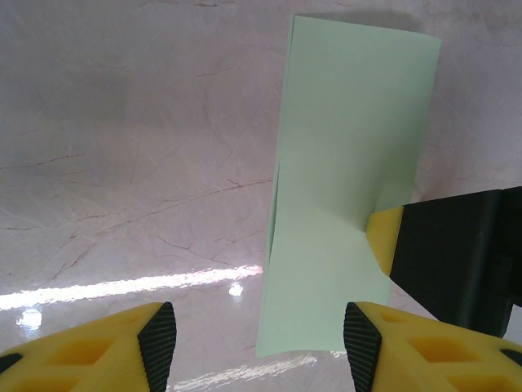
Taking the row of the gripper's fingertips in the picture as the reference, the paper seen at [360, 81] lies above it.
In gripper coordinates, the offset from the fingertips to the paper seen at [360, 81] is 57 mm right, 52 mm up and 120 mm forward.
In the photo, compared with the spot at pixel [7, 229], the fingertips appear lower.
